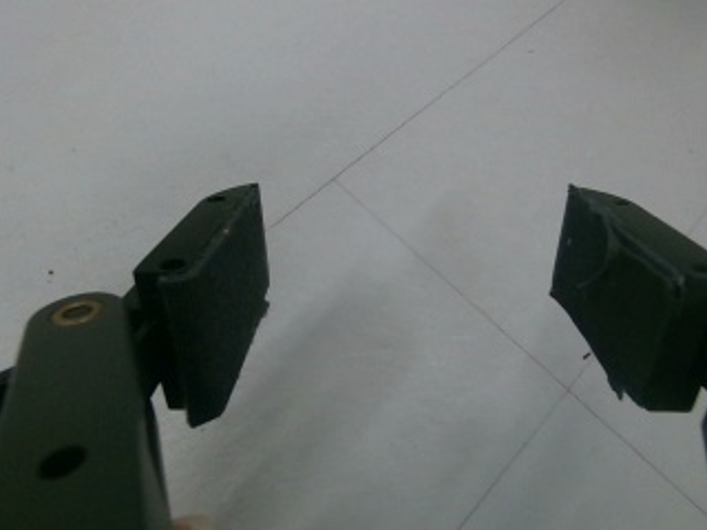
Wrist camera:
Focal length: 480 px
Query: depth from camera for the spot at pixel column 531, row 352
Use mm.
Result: 130 mm
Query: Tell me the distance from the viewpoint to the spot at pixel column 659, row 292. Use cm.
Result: 7.4 cm
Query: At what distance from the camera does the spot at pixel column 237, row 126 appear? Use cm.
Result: 16.1 cm
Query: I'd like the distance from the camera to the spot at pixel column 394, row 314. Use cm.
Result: 13.5 cm
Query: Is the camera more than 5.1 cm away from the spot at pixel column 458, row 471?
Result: yes
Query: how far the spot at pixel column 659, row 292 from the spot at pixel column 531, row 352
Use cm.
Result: 6.0 cm
